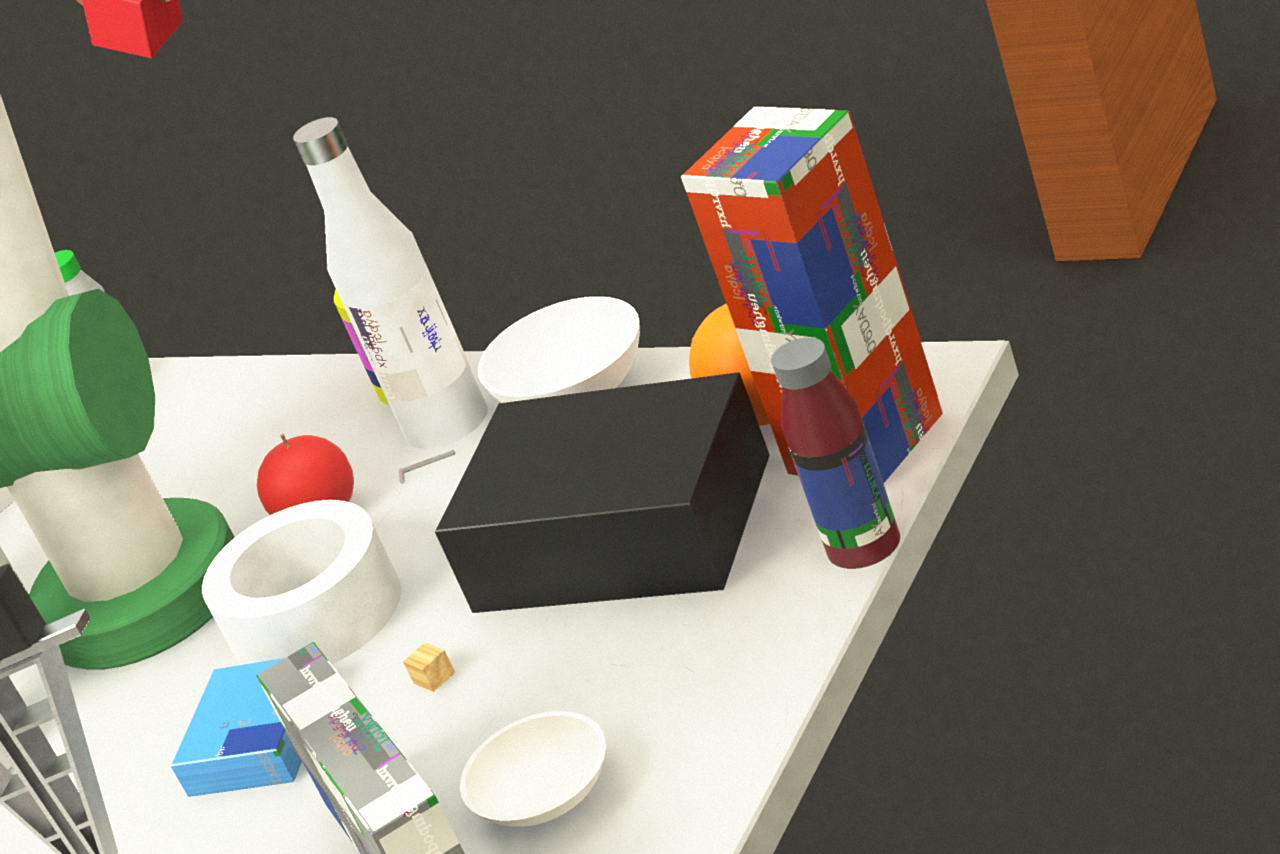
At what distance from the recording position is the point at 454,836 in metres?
1.149

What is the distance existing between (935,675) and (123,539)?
1.025 m

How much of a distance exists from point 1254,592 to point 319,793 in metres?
1.202

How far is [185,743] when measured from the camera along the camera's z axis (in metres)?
1.363

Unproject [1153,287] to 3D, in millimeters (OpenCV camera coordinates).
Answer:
(588, -160, 2723)

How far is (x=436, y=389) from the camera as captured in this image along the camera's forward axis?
5.155 feet

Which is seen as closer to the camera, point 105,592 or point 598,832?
point 598,832

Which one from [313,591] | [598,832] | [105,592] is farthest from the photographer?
[105,592]

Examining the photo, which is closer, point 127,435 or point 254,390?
point 127,435

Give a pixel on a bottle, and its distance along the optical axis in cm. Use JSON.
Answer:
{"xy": [391, 299], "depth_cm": 153.3}

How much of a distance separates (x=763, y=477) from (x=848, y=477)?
143mm

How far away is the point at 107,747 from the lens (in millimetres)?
1432

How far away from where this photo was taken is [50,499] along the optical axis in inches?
57.45

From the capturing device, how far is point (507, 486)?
1403 mm

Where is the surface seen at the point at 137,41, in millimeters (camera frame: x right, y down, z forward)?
(-364, -279, 1722)

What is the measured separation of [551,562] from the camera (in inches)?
54.35

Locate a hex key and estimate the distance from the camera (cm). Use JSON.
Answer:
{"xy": [423, 464], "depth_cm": 157.9}

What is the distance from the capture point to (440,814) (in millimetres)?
1141

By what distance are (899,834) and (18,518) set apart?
0.857m
